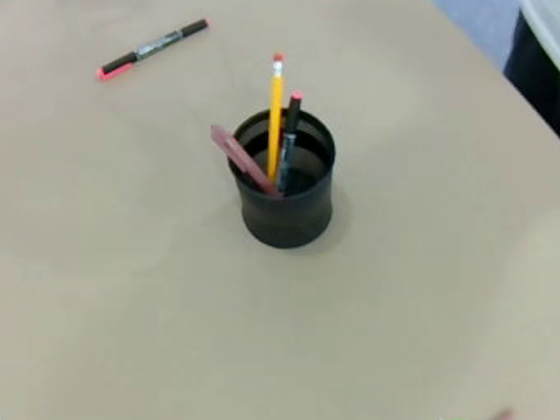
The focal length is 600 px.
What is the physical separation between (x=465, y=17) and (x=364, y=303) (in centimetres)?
166.2

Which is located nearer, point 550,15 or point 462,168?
point 462,168

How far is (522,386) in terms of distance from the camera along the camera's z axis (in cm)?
46.2

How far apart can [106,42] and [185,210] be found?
9.71 inches

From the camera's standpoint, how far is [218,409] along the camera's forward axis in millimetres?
470

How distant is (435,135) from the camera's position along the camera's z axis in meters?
0.574

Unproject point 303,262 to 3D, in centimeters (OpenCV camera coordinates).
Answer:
(2.1, 4.6, 52.3)

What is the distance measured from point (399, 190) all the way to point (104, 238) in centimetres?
27.8

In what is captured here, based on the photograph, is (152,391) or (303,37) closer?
(152,391)

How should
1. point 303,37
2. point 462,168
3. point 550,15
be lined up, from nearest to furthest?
point 462,168
point 303,37
point 550,15

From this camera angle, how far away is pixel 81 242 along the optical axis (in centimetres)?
54.4

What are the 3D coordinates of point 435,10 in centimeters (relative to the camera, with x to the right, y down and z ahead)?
(17.7, -23.0, 64.7)

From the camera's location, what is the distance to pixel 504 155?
0.560 m

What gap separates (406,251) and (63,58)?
437 millimetres

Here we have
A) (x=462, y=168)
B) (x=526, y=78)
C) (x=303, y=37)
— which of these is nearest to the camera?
(x=462, y=168)

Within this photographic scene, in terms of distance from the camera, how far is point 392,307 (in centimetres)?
50.0

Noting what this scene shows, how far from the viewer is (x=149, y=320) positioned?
507mm

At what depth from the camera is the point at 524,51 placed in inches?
32.54

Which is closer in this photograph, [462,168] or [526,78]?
[462,168]

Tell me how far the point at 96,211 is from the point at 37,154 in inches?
4.14

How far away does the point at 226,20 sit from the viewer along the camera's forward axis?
65.6 centimetres

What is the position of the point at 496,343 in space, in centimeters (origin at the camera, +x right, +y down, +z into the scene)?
(18.6, 11.1, 48.0)

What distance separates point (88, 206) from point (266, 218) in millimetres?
188
